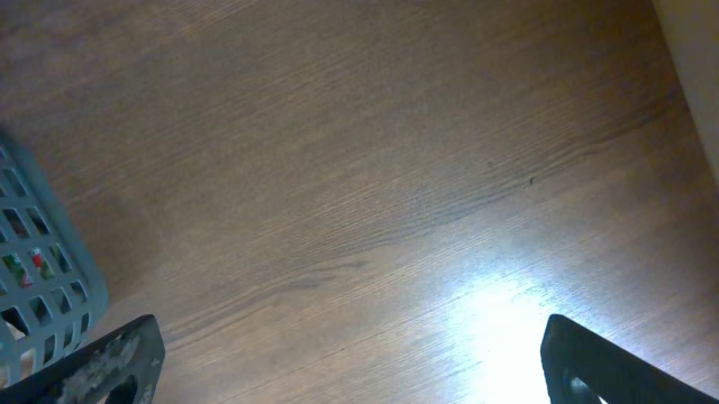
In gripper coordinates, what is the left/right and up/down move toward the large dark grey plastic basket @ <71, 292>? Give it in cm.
left 24.1 cm; down 12.5 cm
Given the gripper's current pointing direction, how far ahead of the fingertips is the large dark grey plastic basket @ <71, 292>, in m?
0.171 m
